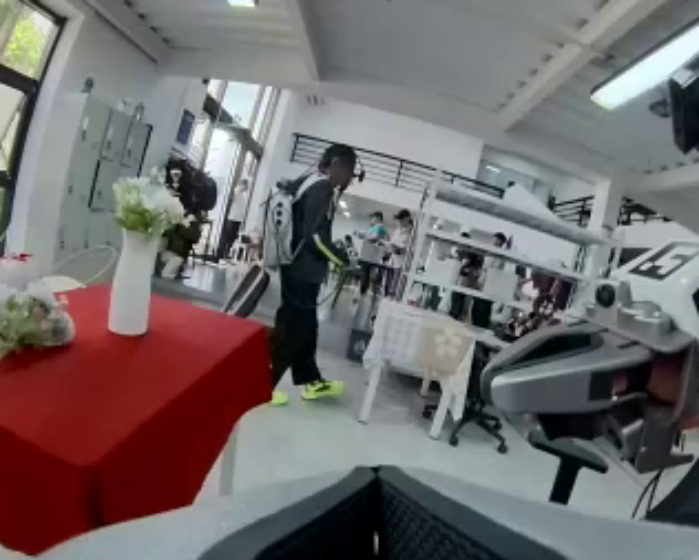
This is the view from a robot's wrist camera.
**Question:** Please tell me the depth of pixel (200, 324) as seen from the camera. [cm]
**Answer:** That's 92.8 cm.

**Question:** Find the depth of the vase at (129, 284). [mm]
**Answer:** Depth: 693 mm.

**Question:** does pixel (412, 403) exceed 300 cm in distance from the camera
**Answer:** no

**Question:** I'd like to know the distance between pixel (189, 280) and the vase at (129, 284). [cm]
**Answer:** Around 382.6 cm.

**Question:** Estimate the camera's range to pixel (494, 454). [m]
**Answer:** It's about 2.018 m away.

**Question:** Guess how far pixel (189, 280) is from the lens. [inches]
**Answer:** Pixel (189, 280) sits about 164.3 in away.

